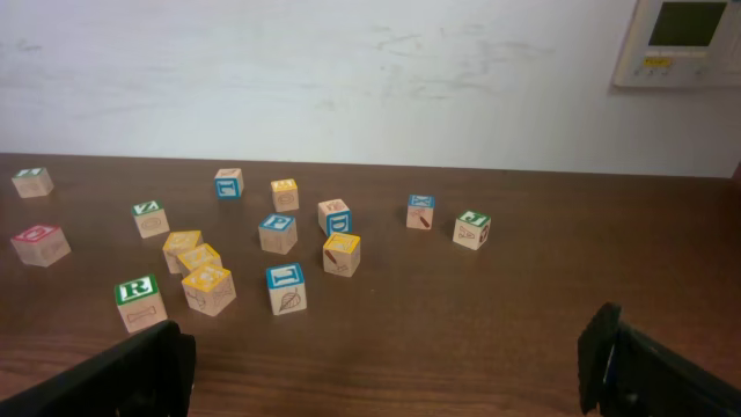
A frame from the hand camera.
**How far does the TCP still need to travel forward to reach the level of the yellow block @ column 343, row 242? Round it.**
Close to 10 in.

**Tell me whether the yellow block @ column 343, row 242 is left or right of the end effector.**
Confirmed: left.

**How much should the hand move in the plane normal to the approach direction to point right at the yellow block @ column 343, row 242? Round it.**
Go 1 in left and 5 in down.

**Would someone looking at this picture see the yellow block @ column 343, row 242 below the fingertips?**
No.

